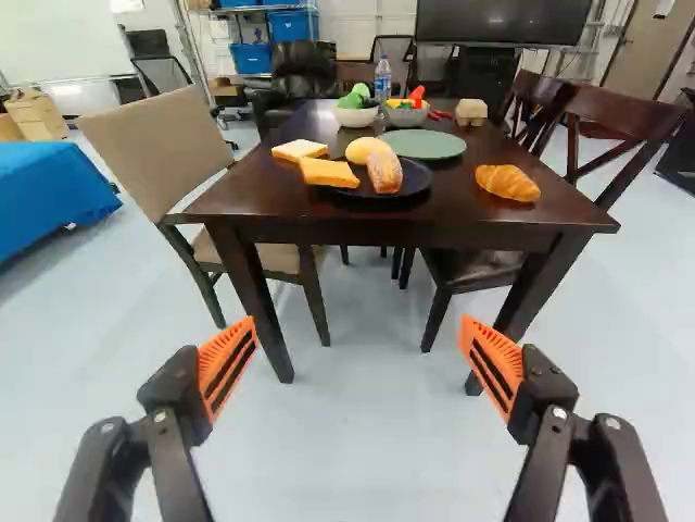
Let me know the depth of the point at <429, 496>. Measure in centimeters. Answer in JSON.

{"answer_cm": 68.9}

Let me know the depth of the point at <397, 296>. Measure in centimeters. Answer in JSON.

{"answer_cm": 120.9}

Let me know the depth of the point at <405, 224>. Measure in centimeters. Answer in JSON.

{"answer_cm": 44.5}

Let me know the depth of the point at <644, 235>. Measure in centimeters. Answer in JSON.

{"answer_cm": 163.2}

Let me know the depth of the point at <559, 327>. Measure in centimeters. Answer in JSON.

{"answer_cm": 109.7}

